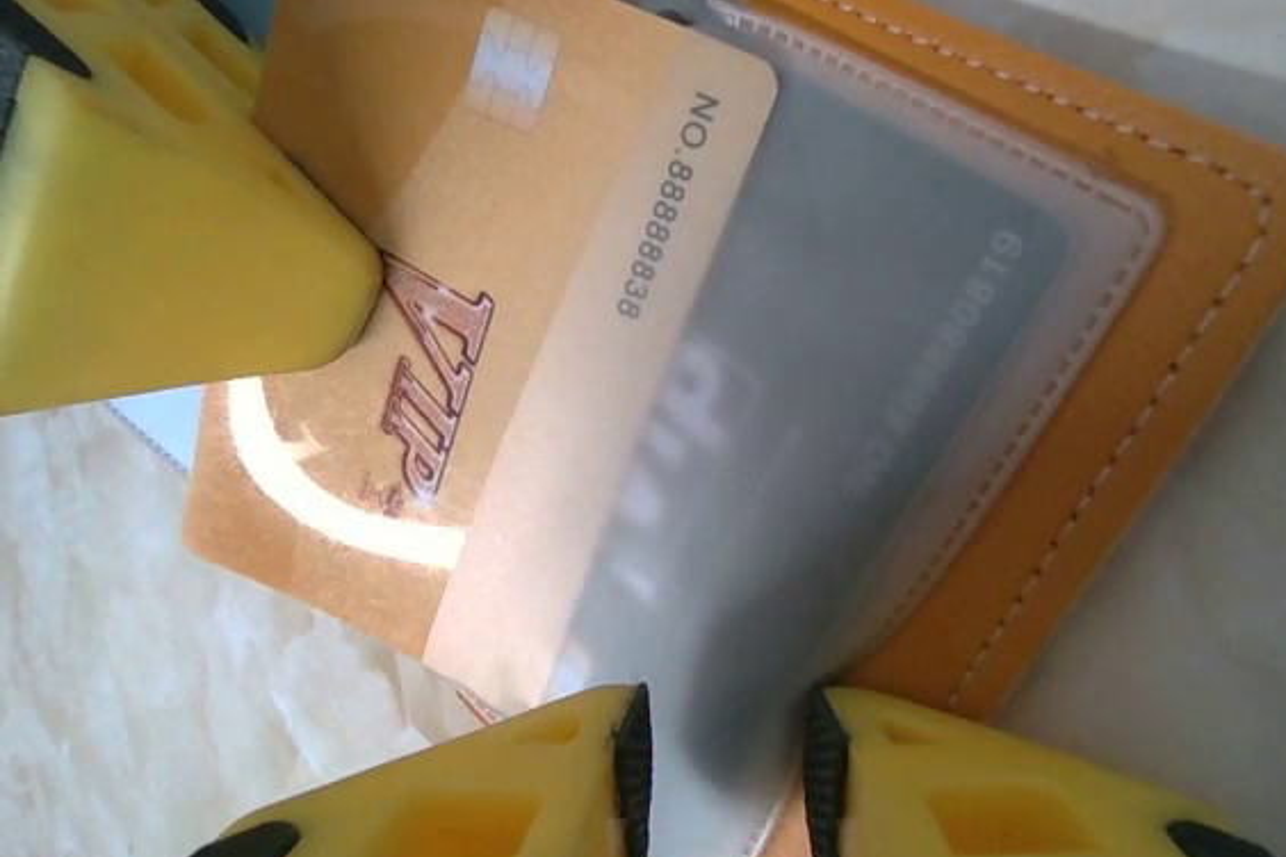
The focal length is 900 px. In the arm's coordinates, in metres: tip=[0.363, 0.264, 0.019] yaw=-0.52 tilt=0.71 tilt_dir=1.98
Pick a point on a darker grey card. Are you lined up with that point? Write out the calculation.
Darker grey card: pixel (913, 358)
Spot straight below the gripper: (741, 725)
Error right in the picture ≈ 0.018 m
Error up in the picture ≈ 0.038 m
Picture right, in the arm's axes = (cos(yaw), sin(yaw)) = (cos(-0.52), sin(-0.52)) = (0.868, -0.497)
Picture up, in the arm's axes = (-sin(yaw), cos(yaw)) = (0.497, 0.868)
Move = error right × picture right + error up × picture up = 0.018 × (0.868, -0.497) + 0.038 × (0.497, 0.868) = (0.035, 0.024) m
New position = tip + move = (0.363, 0.264) + (0.035, 0.024) = (0.398, 0.288) m
Length of the move = √(0.035² + 0.024²) = 0.042 m
Lined up (within 0.02 m)? 0.042 ≥ 0.02, so no
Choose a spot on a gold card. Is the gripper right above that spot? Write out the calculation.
Gold card: pixel (502, 222)
Spot straight below the gripper: (741, 725)
Error right in the picture ≈ -0.027 m
Error up in the picture ≈ 0.054 m
Picture right, in the arm's axes = (cos(yaw), sin(yaw)) = (cos(-0.52), sin(-0.52)) = (0.868, -0.497)
Picture up, in the arm's axes = (-sin(yaw), cos(yaw)) = (0.497, 0.868)
Move = error right × picture right + error up × picture up = -0.027 × (0.868, -0.497) + 0.054 × (0.497, 0.868) = (0.003, 0.060) m
New position = tip + move = (0.363, 0.264) + (0.003, 0.060) = (0.366, 0.324) m
Length of the move = √(0.003² + 0.060²) = 0.060 m
Lined up (within 0.02 m)? 0.060 ≥ 0.02, so no
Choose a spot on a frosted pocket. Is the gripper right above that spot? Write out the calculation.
Frosted pocket: pixel (1095, 222)
Spot straight below the gripper: (741, 725)
Error right in the picture ≈ 0.034 m
Error up in the picture ≈ 0.049 m
Picture right, in the arm's axes = (cos(yaw), sin(yaw)) = (cos(-0.52), sin(-0.52)) = (0.868, -0.497)
Picture up, in the arm's axes = (-sin(yaw), cos(yaw)) = (0.497, 0.868)
Move = error right × picture right + error up × picture up = 0.034 × (0.868, -0.497) + 0.049 × (0.497, 0.868) = (0.054, 0.026) m
New position = tip + move = (0.363, 0.264) + (0.054, 0.026) = (0.417, 0.290) m
Length of the move = √(0.054² + 0.026²) = 0.060 m
Lined up (within 0.02 m)? 0.060 ≥ 0.02, so no
